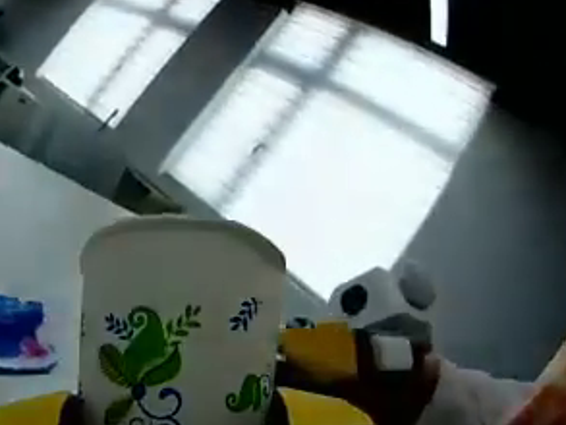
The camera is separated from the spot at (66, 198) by 37.7 inches.
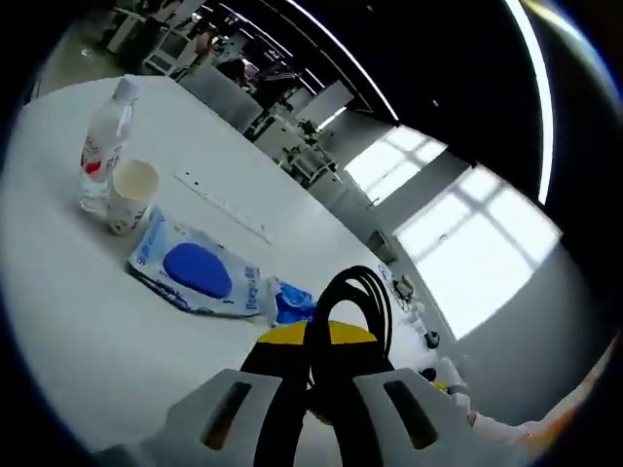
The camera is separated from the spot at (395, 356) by 24.6 inches.
